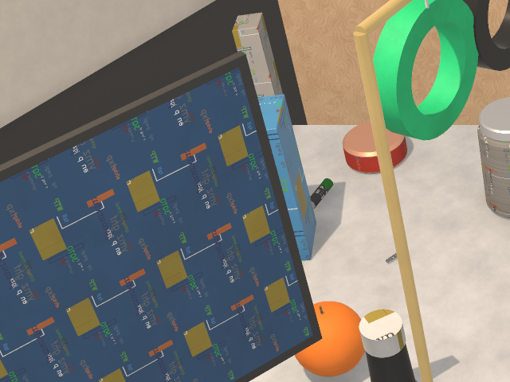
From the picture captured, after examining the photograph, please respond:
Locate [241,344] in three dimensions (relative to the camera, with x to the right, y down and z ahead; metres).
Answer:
(-0.013, 0.144, 0.944)

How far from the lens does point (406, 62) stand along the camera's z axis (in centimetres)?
76.0

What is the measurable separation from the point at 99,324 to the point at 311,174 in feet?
1.925

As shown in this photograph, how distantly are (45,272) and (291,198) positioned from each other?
0.435m

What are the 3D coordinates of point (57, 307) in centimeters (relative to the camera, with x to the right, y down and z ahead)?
(-16.2, 9.6, 82.7)

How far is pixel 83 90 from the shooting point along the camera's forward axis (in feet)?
12.631

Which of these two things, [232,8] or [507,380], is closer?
[507,380]

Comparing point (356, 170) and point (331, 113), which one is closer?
point (356, 170)

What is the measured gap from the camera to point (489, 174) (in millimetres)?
1190

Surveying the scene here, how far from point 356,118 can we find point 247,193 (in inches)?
38.08

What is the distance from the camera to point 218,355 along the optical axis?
0.937 metres

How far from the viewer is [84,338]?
854mm

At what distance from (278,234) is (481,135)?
1.226 ft

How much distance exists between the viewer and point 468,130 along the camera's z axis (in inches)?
54.50

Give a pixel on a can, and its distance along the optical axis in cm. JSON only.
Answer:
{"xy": [365, 149], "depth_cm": 134.2}

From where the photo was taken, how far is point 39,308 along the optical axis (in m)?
0.819

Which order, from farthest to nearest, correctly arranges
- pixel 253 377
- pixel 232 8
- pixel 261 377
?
pixel 232 8 > pixel 261 377 > pixel 253 377

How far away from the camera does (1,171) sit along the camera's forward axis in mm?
751
